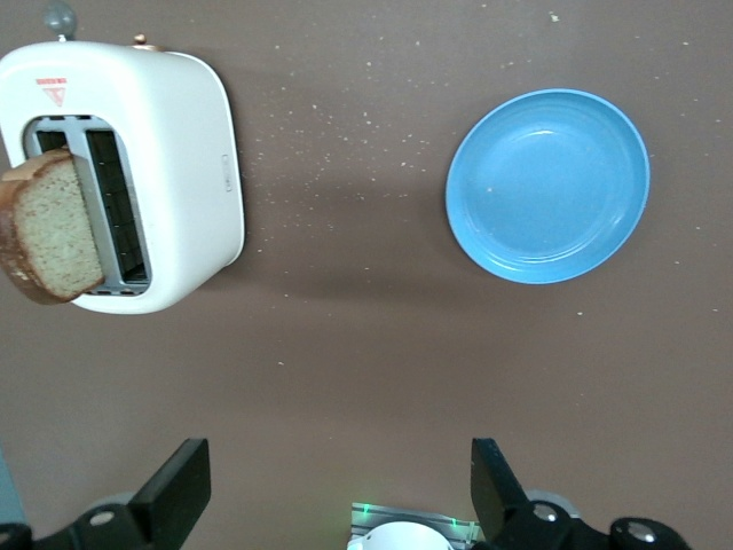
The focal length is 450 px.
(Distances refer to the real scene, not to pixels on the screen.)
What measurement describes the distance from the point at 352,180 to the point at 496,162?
0.15 meters

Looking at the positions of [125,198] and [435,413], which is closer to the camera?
[125,198]

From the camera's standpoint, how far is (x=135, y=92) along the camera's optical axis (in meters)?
0.33

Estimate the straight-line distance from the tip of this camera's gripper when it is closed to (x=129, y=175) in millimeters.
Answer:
297

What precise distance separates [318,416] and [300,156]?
1.159 feet

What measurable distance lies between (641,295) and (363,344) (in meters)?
0.33

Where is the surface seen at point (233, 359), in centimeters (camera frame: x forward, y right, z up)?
(60.1, -18.7, -10.7)

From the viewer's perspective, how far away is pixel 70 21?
1.088ft

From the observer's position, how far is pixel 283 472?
670 mm

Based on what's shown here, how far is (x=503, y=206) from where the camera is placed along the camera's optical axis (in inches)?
18.66

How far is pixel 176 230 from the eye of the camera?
373mm

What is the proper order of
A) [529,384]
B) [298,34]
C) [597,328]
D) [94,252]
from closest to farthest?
[94,252], [298,34], [597,328], [529,384]

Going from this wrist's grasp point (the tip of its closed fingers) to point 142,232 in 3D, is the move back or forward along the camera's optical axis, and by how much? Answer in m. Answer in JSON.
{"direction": "forward", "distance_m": 0.202}

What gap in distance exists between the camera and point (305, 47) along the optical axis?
1.463ft

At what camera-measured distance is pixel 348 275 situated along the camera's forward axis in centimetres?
53.5

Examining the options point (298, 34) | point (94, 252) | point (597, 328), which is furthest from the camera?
point (597, 328)

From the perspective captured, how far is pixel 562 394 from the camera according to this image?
56.2 cm

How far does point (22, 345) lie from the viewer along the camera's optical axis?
0.64m

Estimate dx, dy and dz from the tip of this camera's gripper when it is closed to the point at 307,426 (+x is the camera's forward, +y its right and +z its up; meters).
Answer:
(0.466, -0.079, -0.147)

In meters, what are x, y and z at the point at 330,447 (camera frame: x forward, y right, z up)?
(0.641, -0.058, -0.242)

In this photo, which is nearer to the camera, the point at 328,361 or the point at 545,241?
the point at 545,241

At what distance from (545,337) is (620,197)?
7.13 inches

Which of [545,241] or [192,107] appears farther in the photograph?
[545,241]

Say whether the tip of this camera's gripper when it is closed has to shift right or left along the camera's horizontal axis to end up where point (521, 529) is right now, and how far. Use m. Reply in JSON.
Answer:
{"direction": "right", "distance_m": 0.044}

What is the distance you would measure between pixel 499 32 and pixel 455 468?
21.42 inches

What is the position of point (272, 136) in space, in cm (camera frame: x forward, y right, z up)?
(48.3, -10.7, 15.6)

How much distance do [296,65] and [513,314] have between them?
36.7cm
